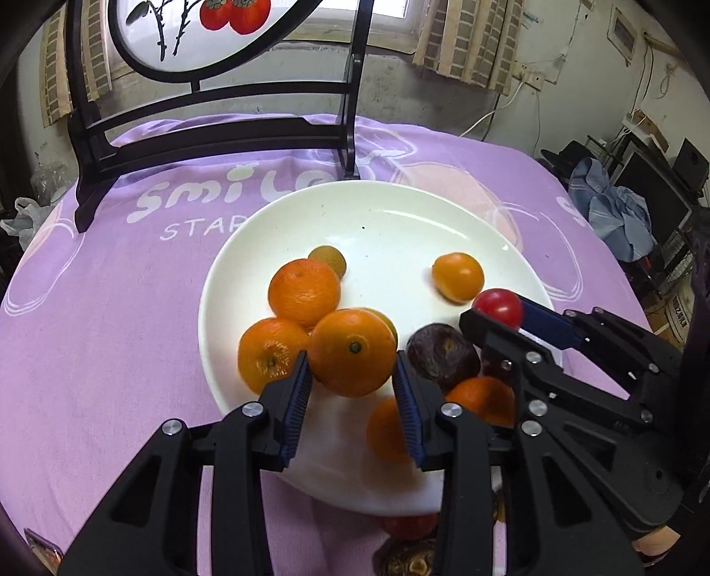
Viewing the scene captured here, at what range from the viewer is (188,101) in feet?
0.652

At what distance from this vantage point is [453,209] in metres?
0.238

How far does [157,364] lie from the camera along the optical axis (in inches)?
5.71

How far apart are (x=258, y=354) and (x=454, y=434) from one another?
0.094m

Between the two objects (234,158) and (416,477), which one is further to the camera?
(234,158)

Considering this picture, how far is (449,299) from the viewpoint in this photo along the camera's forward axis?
0.195 metres

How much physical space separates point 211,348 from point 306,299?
5.9 centimetres

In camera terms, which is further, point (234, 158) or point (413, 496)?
point (234, 158)

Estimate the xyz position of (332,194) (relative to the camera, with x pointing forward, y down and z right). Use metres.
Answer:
(0.229, -0.086, -0.016)

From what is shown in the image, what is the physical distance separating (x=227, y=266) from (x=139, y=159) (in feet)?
0.800

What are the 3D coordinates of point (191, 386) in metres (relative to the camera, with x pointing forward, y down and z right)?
(0.143, 0.059, -0.099)

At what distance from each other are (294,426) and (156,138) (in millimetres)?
346

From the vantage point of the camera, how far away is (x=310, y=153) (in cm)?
30.7

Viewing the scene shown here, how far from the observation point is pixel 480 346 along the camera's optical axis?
5.14 inches

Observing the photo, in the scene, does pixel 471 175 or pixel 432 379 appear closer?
pixel 432 379

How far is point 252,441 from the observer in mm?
66

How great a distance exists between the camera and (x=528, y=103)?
0.728m

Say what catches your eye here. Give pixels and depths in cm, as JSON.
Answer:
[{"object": "round orange mandarin", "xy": [352, 352], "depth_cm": 10.6}]
